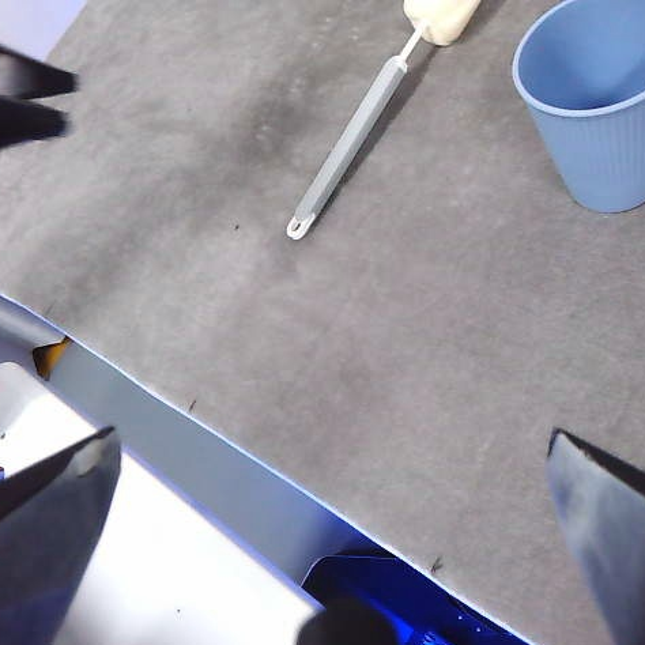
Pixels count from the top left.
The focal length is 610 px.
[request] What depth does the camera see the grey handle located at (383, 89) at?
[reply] 48.8 cm
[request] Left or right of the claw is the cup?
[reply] right
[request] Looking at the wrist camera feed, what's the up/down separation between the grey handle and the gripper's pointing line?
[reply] up: 7.0 cm
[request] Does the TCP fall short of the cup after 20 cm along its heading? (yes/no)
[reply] yes
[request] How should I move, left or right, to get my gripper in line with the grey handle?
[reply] right
